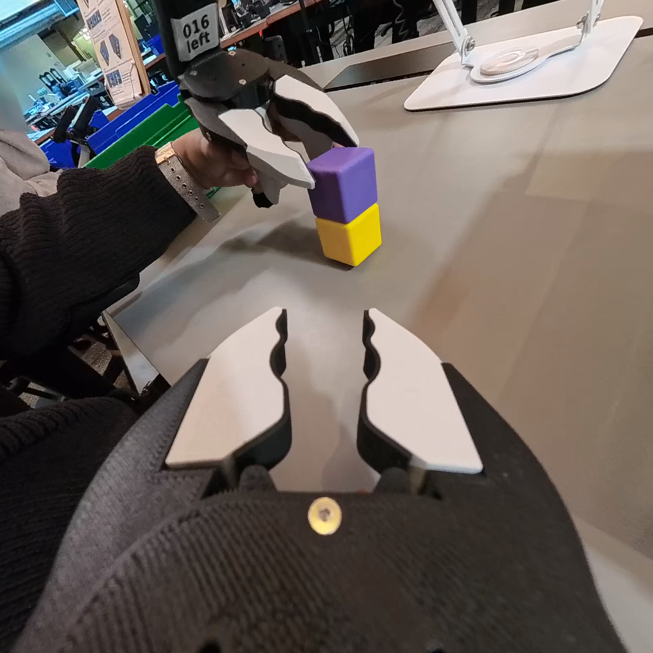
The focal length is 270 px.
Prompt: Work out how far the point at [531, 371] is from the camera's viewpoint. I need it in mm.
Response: 162 mm

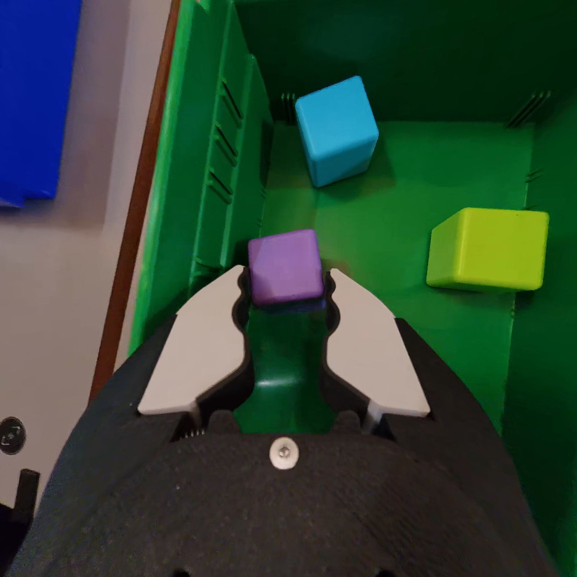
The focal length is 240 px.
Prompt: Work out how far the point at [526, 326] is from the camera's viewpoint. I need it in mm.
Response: 152 mm

